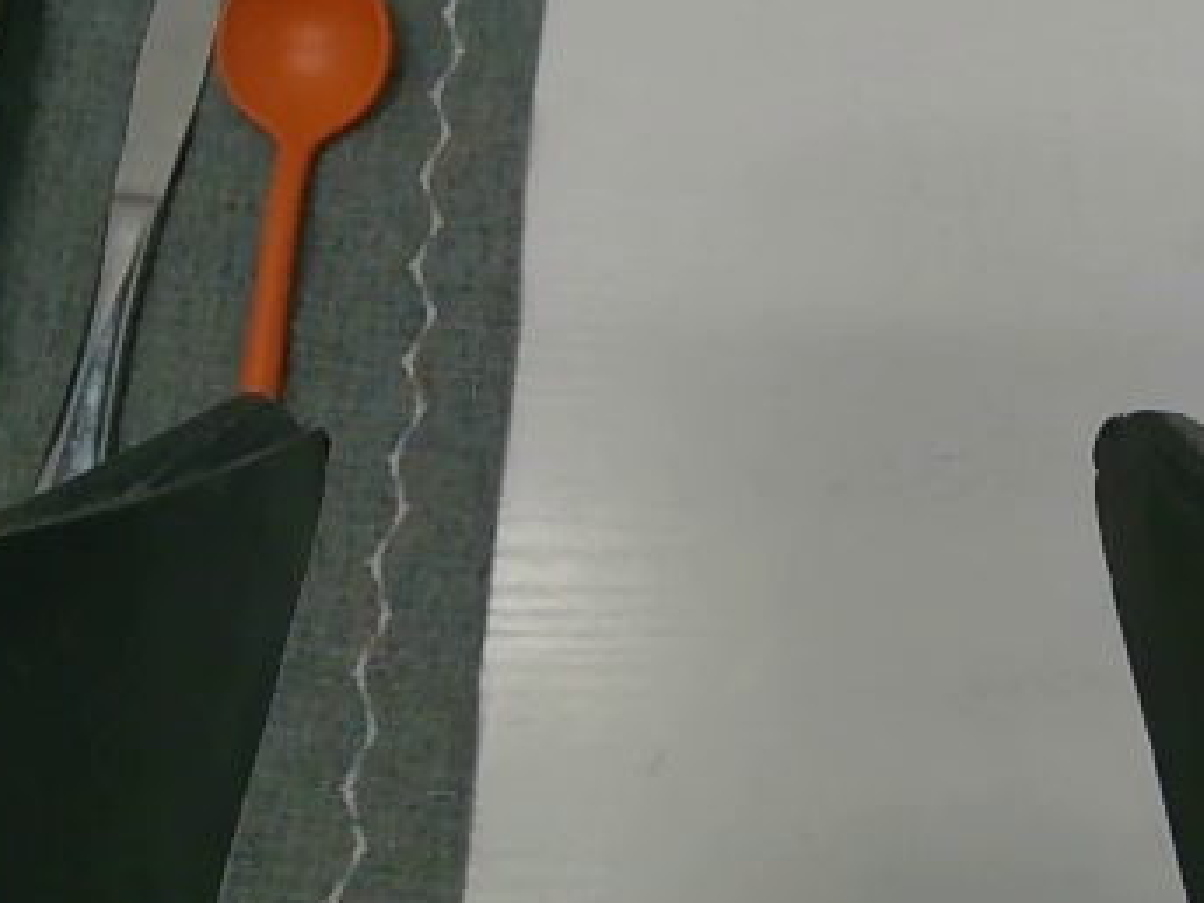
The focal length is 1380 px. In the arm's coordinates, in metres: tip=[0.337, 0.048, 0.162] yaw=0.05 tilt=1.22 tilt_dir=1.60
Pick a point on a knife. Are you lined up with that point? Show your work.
Knife: at (180, 36)
Spot straight below the gripper: (680, 597)
Offset right in the picture ≈ -0.123 m
Offset up in the picture ≈ 0.130 m
Picture right, in the arm's axes = (cos(yaw), sin(yaw)) = (cos(0.05), sin(0.05)) = (0.999, 0.050)
Picture up, in the arm's axes = (-sin(yaw), cos(yaw)) = (-0.050, 0.999)
Move = offset right × picture right + offset up × picture up = -0.123 × (0.999, 0.050) + 0.130 × (-0.050, 0.999) = (-0.129, 0.124) m
Target = tip + move = (0.337, 0.048) + (-0.129, 0.124) = (0.208, 0.172) m
Distance to move = √((-0.129)² + 0.124²) = 0.179 m
Lined up (within 0.02 m)? 0.179 ≥ 0.02, so no
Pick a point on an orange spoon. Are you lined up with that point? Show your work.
Orange spoon: at (302, 47)
Spot straight below the gripper: (680, 597)
Offset right in the picture ≈ -0.090 m
Offset up in the picture ≈ 0.124 m
Picture right, in the arm's axes = (cos(yaw), sin(yaw)) = (cos(0.05), sin(0.05)) = (0.999, 0.050)
Picture up, in the arm's axes = (-sin(yaw), cos(yaw)) = (-0.050, 0.999)
Move = offset right × picture right + offset up × picture up = -0.090 × (0.999, 0.050) + 0.124 × (-0.050, 0.999) = (-0.096, 0.119) m
Target = tip + move = (0.337, 0.048) + (-0.096, 0.119) = (0.241, 0.167) m
Distance to move = √((-0.096)² + 0.119²) = 0.153 m
Lined up (within 0.02 m)? 0.153 ≥ 0.02, so no
